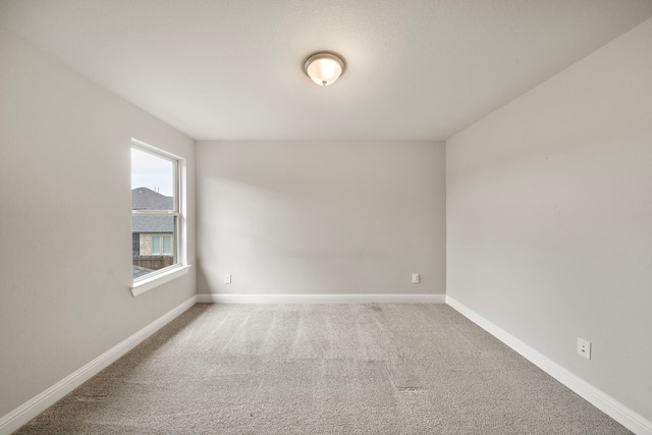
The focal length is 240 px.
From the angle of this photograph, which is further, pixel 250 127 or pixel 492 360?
pixel 250 127

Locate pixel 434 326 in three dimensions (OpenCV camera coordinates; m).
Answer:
(1.19, 1.20, 2.68)

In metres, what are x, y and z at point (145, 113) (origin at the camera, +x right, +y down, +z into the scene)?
(-1.80, -1.03, 2.43)

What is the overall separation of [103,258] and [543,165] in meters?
3.58

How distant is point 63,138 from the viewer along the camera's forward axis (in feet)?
5.45

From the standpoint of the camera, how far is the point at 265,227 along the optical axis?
11.1 ft

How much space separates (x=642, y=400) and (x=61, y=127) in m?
3.89

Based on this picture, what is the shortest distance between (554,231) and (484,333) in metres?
1.28

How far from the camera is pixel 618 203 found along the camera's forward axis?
144 cm

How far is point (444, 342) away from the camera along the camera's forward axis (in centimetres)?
234

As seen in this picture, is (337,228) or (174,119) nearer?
(174,119)

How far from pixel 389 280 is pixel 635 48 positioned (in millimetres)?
2885

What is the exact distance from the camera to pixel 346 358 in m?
2.09

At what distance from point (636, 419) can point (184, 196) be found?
422cm

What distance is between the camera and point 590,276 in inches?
63.0

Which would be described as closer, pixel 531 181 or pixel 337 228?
pixel 531 181

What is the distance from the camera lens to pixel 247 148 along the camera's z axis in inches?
134

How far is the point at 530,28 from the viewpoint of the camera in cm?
134

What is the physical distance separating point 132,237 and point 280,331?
1708 millimetres

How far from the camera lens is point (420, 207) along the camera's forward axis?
3.43 meters

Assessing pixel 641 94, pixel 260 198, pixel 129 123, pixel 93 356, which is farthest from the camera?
pixel 260 198

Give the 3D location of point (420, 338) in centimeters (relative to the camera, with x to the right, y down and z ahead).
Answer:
(93, 120, 242)

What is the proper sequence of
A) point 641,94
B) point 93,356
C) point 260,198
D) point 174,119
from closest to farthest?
point 641,94
point 93,356
point 174,119
point 260,198
